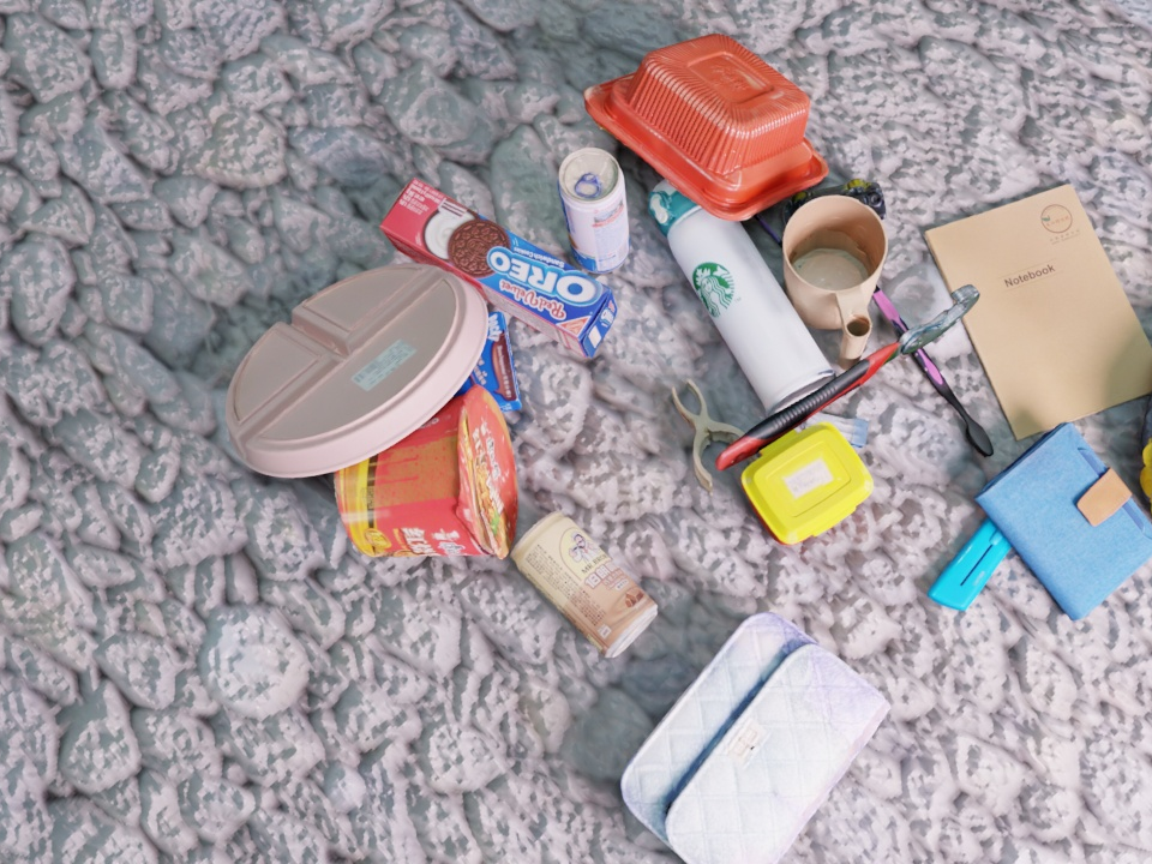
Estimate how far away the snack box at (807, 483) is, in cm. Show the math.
Endpoints: (757, 514), (855, 450)
Physical size: about 9.5 cm
Size in the image = sqrt((855 - 757)^2 + (514 - 450)^2) = 117 px
Focal length: about 1100 px
Distance from the camera = focal length * physical size / size in the image = 1100 * 9.5 / 117 = 89.3 cm
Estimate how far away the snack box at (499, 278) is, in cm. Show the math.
Endpoints: (393, 204), (610, 329)
Physical size: about 21.7 cm
Size in the image = sqrt((610 - 393)^2 + (329 - 204)^2) = 250 px
Distance from the camera = focal length * physical size / size in the image = 1100 * 21.7 / 250 = 95.5 cm
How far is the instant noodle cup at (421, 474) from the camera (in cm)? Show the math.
Endpoints: (334, 473), (516, 473)
Physical size: about 14.4 cm
Size in the image = 516 - 334 = 182 px
Distance from the camera = focal length * physical size / size in the image = 1100 * 14.4 / 182 = 87.0 cm
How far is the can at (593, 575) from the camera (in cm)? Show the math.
Endpoints: (530, 528), (637, 636)
Physical size: about 12.3 cm
Size in the image = sqrt((637 - 530)^2 + (636 - 528)^2) = 152 px
Distance from the camera = focal length * physical size / size in the image = 1100 * 12.3 / 152 = 89.0 cm
